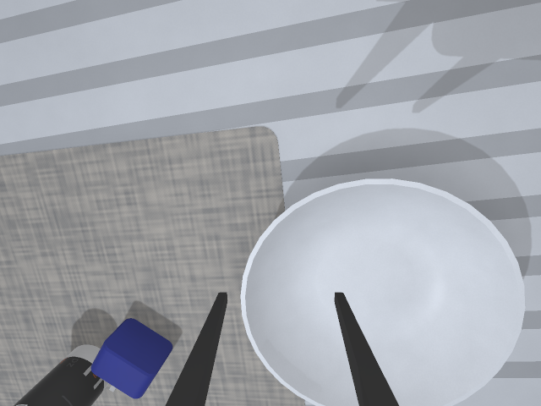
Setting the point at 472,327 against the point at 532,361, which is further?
the point at 532,361

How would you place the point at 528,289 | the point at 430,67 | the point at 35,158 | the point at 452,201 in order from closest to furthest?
1. the point at 452,201
2. the point at 430,67
3. the point at 528,289
4. the point at 35,158

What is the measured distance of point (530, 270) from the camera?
0.203 metres

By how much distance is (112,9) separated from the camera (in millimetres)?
201

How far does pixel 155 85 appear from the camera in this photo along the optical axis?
0.686 ft

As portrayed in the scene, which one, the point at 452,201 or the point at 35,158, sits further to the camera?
the point at 35,158

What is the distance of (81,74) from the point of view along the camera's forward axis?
215mm

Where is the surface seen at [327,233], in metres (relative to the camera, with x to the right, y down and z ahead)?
(0.039, 0.021, 0.211)

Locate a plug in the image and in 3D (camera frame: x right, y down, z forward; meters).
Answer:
(131,358), at (-0.103, 0.115, 0.229)

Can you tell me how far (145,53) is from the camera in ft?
0.672

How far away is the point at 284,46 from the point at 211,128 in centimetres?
7.0

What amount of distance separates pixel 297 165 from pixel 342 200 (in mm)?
41

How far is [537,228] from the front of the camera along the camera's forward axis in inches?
7.71

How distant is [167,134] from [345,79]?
0.125m

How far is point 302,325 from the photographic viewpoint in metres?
0.225

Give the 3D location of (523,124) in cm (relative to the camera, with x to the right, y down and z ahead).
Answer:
(15.0, -4.6, 18.2)

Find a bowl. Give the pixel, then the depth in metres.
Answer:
(396, 286), 0.214 metres

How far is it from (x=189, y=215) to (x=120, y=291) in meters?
0.095

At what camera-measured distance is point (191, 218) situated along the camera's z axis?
22.9cm
